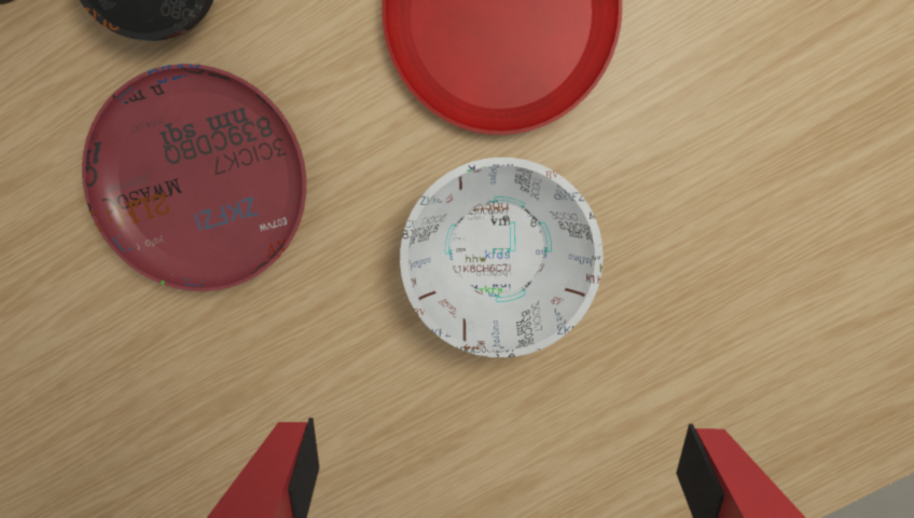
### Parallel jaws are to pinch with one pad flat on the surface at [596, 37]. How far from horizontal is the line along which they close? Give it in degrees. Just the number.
60

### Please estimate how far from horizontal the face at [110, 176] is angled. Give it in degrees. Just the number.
29

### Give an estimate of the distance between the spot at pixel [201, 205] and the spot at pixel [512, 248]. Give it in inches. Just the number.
8.5

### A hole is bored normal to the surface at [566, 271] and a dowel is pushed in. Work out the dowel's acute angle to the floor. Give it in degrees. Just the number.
31

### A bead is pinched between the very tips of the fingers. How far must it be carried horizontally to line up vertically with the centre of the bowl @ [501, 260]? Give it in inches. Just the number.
0.5

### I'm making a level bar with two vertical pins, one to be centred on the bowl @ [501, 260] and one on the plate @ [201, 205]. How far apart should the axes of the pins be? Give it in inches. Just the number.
8.1

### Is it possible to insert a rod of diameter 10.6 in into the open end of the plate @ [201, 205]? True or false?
False

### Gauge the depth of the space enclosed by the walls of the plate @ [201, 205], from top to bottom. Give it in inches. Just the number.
0.6

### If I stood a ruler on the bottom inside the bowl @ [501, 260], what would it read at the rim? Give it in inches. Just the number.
1.8

